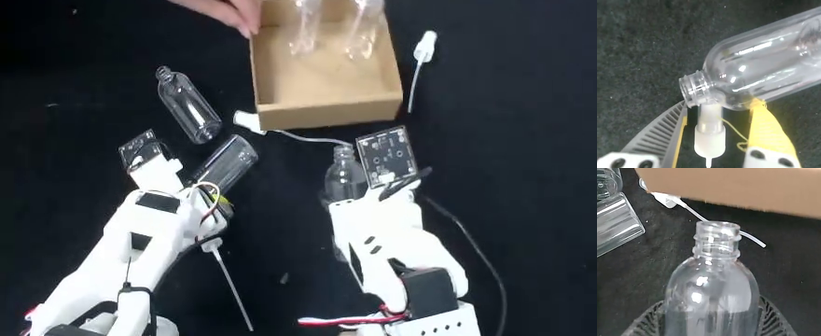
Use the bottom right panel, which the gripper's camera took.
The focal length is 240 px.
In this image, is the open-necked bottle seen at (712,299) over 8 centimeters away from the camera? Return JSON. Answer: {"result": true}
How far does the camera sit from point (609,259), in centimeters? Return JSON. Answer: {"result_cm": 23.1}
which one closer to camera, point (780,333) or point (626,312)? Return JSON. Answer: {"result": "point (780,333)"}
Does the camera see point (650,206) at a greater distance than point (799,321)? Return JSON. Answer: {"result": true}
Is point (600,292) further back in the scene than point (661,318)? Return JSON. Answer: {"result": true}
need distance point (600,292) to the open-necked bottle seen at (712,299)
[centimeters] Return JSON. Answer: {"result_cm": 14.0}
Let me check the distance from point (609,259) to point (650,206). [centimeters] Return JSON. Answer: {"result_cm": 6.5}
